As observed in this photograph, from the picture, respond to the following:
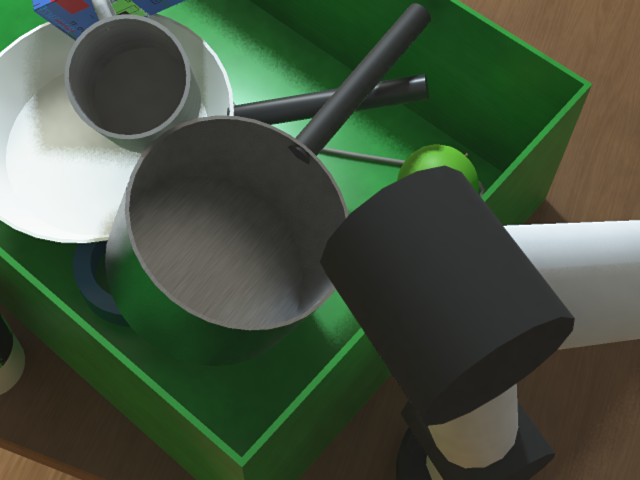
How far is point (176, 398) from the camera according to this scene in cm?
82.0

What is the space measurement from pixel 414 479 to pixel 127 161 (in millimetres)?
375

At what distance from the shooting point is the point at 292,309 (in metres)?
0.809

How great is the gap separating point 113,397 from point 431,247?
0.459 metres

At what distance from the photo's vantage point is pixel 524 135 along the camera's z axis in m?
0.872

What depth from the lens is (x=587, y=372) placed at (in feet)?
2.757

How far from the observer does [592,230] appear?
0.459 m

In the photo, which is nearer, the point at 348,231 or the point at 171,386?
the point at 348,231

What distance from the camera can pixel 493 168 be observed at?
0.935 m

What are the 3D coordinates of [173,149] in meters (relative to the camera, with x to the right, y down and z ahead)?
(-0.112, -0.069, 0.763)

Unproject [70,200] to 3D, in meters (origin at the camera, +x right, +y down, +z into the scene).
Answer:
(-0.219, -0.035, 0.877)

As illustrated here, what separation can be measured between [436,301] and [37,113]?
2.054 feet

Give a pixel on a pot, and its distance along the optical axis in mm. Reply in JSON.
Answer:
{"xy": [236, 224], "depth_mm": 822}

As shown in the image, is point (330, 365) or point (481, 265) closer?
point (481, 265)

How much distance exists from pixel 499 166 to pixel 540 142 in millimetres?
179

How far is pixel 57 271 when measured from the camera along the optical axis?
34.46 inches

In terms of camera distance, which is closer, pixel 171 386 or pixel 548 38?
pixel 171 386

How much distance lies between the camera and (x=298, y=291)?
817 millimetres
